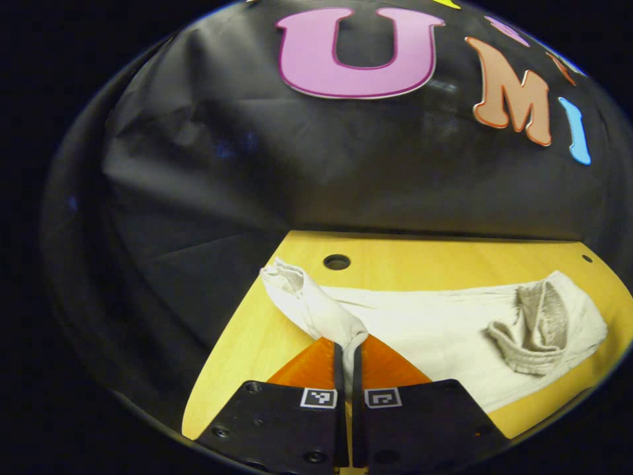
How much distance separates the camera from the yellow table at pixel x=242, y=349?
25.9 centimeters.

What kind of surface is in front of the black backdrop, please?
It is a light yellowish wooden tabletop.

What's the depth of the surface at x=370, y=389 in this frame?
6.7 centimeters.

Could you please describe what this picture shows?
A gripper with orange fingers holds part of a white piece of fabric lying on a light wooden table, with colourful letters on a black backdrop behind it.

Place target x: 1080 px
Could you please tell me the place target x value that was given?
The given place target x is 1080 px.

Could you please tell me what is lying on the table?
A white piece of fabric

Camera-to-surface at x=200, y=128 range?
37.8 centimeters.

